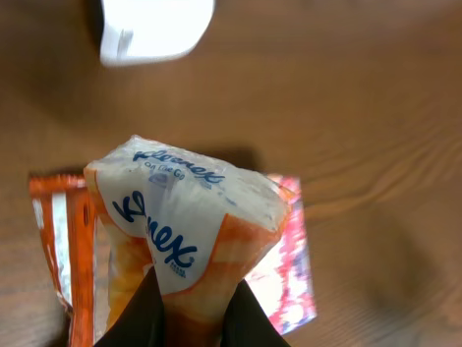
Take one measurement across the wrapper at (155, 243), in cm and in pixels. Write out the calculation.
Actual size ~ 19.9 cm
Edge pixels: (48, 257), (303, 225)
Apparent size = sqrt((303 - 48)**2 + (257 - 225)**2) = 257 px
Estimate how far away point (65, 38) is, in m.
0.25
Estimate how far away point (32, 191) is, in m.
0.23
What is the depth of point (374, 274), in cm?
38.6
